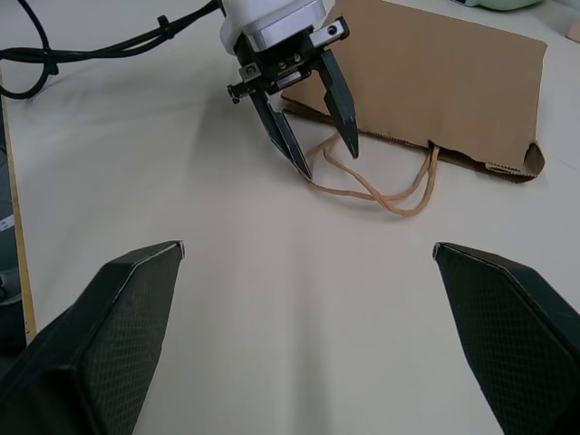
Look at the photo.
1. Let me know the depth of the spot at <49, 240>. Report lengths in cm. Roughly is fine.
21
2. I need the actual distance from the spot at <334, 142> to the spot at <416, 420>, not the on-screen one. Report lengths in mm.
197
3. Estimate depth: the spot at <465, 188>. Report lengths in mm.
267
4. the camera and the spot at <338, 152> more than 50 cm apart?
no
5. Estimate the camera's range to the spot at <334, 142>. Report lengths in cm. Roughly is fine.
29
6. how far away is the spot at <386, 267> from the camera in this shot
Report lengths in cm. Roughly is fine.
22
